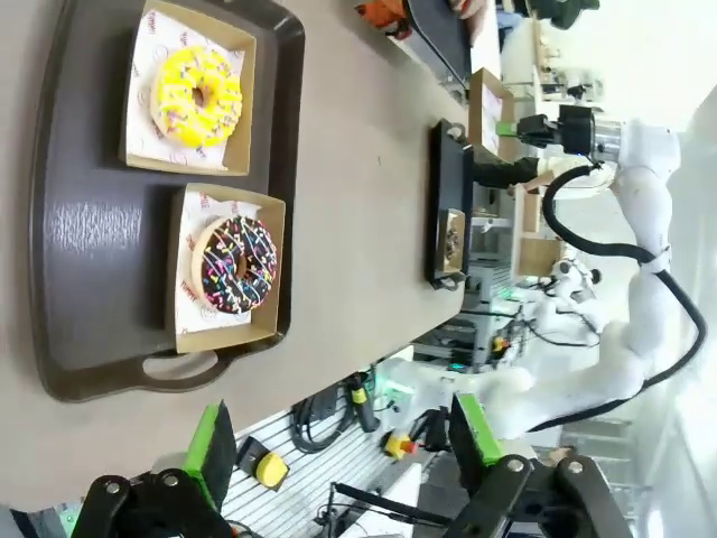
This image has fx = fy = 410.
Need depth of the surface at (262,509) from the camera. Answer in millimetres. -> Estimated at 692 mm.
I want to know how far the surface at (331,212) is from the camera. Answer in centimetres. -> It's 57.6 cm away.
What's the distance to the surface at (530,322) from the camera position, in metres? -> It's 2.731 m away.
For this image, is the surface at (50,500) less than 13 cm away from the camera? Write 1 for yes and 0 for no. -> 0
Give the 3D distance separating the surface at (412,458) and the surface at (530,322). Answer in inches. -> About 71.2 in apart.
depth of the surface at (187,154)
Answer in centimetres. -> About 33.7 cm.
